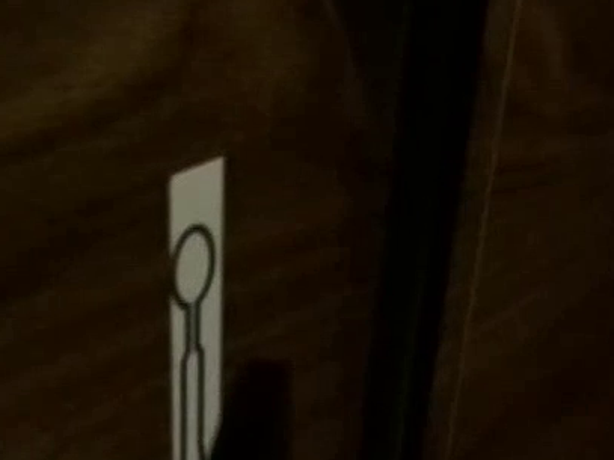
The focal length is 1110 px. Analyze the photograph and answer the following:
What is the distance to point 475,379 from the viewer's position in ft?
1.05

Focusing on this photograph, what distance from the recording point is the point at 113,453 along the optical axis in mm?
195

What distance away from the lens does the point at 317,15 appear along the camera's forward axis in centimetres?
20.3

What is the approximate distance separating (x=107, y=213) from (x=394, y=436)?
7.4cm

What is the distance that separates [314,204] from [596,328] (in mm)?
210

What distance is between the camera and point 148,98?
176 millimetres

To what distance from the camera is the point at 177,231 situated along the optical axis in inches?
7.49

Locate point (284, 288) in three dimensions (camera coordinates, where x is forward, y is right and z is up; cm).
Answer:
(22.2, -0.4, -1.2)

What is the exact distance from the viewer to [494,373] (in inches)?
12.99

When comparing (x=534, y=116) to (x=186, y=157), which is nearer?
(x=186, y=157)

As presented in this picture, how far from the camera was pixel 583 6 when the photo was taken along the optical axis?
0.30 m

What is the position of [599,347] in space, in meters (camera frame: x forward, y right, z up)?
(0.412, 0.111, -0.045)

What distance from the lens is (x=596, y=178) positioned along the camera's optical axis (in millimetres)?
347

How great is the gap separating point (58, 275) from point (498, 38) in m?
0.14

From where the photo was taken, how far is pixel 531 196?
0.31 meters

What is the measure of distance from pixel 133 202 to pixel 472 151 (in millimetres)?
114

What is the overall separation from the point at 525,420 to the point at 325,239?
0.17 m

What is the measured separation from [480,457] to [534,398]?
0.04 m

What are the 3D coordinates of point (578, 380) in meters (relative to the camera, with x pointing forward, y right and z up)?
(0.404, 0.101, -0.056)
